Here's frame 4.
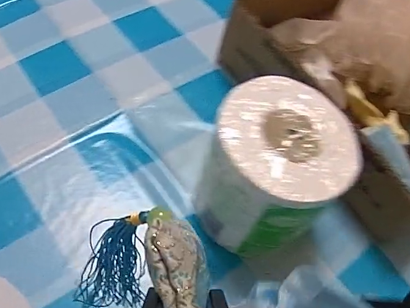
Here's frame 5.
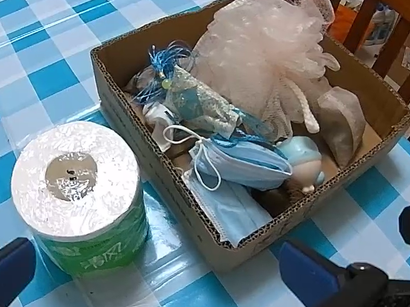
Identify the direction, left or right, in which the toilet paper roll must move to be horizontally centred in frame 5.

right

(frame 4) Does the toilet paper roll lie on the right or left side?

right

